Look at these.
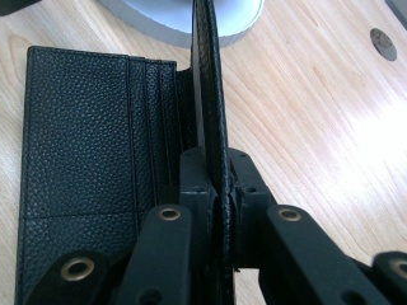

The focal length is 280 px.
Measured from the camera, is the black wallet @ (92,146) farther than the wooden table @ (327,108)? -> nope
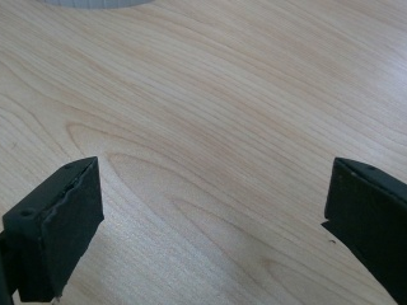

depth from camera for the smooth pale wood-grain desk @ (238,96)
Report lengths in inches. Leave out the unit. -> 6.9
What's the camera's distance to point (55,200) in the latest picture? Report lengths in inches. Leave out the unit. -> 2.6
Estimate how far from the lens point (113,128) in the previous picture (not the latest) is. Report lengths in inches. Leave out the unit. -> 5.7
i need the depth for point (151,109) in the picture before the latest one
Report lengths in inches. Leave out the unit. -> 6.4
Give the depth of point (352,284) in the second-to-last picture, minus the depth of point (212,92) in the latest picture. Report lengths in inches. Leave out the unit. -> -4.8
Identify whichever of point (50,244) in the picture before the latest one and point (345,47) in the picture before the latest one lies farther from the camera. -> point (345,47) in the picture before the latest one
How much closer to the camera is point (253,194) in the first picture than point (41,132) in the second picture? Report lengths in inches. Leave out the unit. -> 2.2
